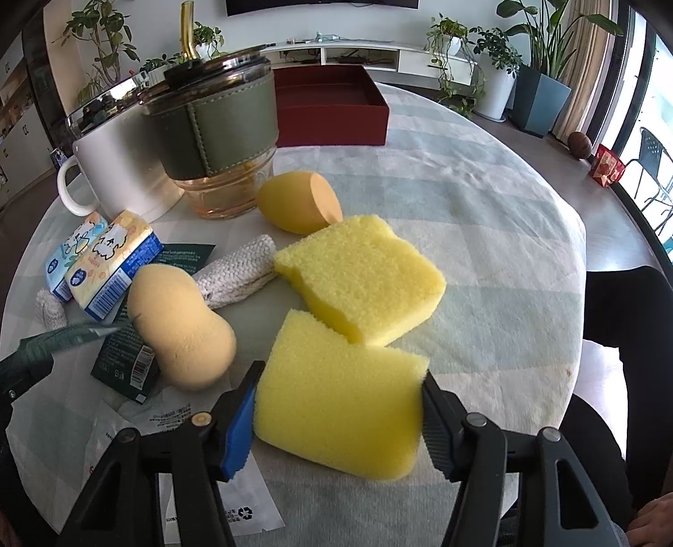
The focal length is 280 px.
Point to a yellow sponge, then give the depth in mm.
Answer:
(336, 402), 90 mm

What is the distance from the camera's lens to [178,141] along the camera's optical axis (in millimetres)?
122

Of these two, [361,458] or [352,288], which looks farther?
[352,288]

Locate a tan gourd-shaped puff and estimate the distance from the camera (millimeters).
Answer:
(180, 325), 92 millimeters

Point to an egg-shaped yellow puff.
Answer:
(299, 200)

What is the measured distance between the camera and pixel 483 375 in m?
0.12

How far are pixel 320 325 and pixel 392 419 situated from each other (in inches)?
1.86

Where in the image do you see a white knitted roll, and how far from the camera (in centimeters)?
(243, 270), 13.3 centimeters

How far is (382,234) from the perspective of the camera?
13.7cm

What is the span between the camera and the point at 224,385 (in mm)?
113

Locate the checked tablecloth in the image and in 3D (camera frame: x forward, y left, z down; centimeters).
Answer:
[493,219], at (18.5, -12.0, -4.4)

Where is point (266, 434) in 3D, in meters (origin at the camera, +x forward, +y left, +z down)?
(0.088, 0.027, 0.060)

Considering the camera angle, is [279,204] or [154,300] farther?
[279,204]

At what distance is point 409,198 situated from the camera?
194 mm

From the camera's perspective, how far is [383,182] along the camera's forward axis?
20.6 cm

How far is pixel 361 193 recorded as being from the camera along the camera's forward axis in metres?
0.20

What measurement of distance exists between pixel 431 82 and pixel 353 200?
2212 mm

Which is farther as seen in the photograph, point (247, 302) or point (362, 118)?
point (362, 118)

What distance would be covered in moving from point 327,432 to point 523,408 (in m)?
0.10

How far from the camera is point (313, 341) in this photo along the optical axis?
10.5cm

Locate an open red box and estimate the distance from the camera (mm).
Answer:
[332, 106], 210 mm

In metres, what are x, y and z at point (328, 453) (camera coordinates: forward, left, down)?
(0.083, 0.003, 0.064)

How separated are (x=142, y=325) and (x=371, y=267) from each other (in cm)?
10.2
